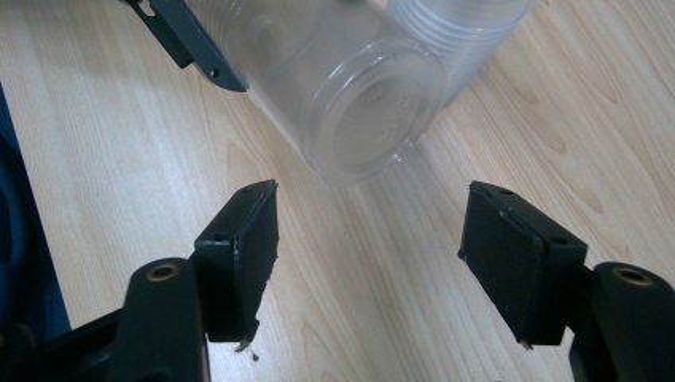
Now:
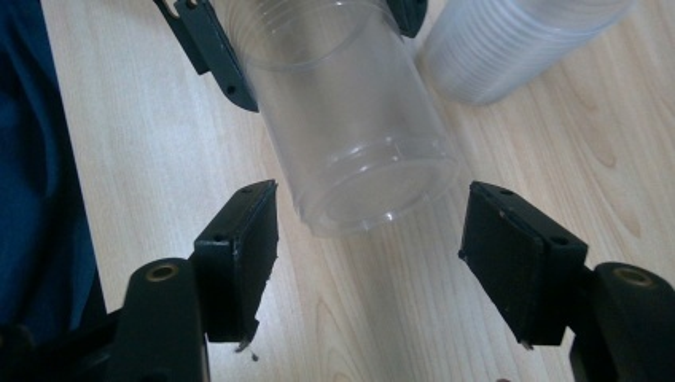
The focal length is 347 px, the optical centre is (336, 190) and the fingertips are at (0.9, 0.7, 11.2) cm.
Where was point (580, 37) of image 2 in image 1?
[502, 31]
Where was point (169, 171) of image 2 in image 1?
[138, 216]
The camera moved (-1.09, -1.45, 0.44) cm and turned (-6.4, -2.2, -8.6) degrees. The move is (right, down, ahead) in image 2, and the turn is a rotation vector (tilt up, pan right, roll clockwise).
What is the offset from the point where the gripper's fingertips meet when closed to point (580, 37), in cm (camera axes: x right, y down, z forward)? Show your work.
Same point in image 1: (502, 31)
Lens distortion: small
Corrected for the turn = (502, 31) rotated by (6.4, 2.2, 8.6) degrees = (556, 8)
Shift in y = 8 - 37 = -29 px
Pixels from centre = 8 - 190 = -182 px
Depth = (focal length * move down - pixels from centre * move ahead) / shift = (347 * (-1.45) - (-182) * 0.44) / (-29) = (-503.15 - (-80.08)) / (-29) = -423.07 / (-29) = 14.6 cm
Right of the camera = (x - centre x) * depth / focal length = (580 - 336) * 14.6 / 347 = 10.3 cm
Down from the camera = (y - centre y) * depth / focal length = (37 - 190) * 14.6 / 347 = -6.4 cm
From the fingertips = (right, down, depth) - fingertips = (10.3, -6.4, 14.6) - (0.9, 0.7, 11.2) = (9.4, -7.1, 3.4) cm
Between the fingers? no
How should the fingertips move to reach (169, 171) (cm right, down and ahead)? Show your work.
Same point in image 1: (138, 216)
Lens distortion: small
Corrected for the turn = (138, 216) rotated by (6.4, 2.2, 8.6) degrees = (156, 149)
Shift in y = 149 - 171 = -22 px
Pixels from centre = 149 - 190 = -41 px
Depth = (focal length * move down - pixels from centre * move ahead) / shift = (347 * (-1.45) - (-41) * 0.44) / (-22) = (-503.15 - (-18.04)) / (-22) = -485.11 / (-22) = 22.1 cm
Right of the camera = (x - centre x) * depth / focal length = (169 - 336) * 22.1 / 347 = -10.6 cm
Down from the camera = (y - centre y) * depth / focal length = (171 - 190) * 22.1 / 347 = -1.2 cm
From the fingertips = (right, down, depth) - fingertips = (-10.6, -1.2, 22.1) - (0.9, 0.7, 11.2) = (-11.5, -1.9, 10.9) cm
Between the fingers? no
